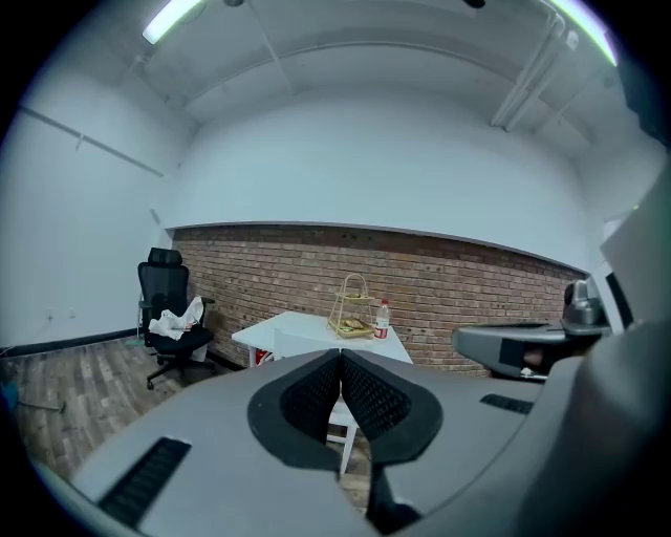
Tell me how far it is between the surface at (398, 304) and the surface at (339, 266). Just about 502 mm.
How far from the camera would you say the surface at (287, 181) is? Somewhere near 1088 mm.
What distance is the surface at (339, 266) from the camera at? The camera is 1137 mm from the surface at (339, 266).
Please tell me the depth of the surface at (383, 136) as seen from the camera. I'd say 982 mm.
